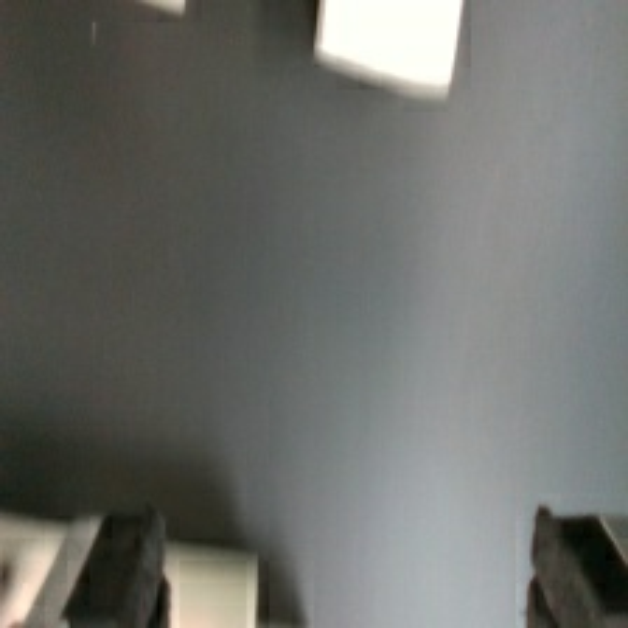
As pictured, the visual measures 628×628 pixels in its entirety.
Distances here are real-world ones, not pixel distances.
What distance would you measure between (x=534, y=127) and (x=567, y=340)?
43 millimetres

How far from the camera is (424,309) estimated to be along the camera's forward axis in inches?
5.65

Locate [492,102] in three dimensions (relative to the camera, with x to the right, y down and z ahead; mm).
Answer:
(53, -35, 135)

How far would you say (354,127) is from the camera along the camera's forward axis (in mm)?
134

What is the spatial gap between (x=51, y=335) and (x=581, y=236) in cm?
16.7

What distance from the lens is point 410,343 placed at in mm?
145

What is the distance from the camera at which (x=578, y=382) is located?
151 millimetres

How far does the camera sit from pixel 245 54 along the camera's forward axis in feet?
0.421

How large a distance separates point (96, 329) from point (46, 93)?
0.040 meters

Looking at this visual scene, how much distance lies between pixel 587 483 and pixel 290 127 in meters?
0.123

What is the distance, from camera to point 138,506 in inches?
5.67

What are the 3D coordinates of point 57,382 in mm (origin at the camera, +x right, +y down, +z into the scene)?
(-80, 13, 136)

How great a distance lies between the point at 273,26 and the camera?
0.129 m

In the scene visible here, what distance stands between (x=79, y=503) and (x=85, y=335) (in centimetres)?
3.2

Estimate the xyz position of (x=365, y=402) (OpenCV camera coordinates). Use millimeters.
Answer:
(16, 17, 146)

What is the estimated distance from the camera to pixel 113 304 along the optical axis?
13.4cm

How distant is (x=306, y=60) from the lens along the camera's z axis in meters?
0.131

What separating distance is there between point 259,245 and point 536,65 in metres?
0.089
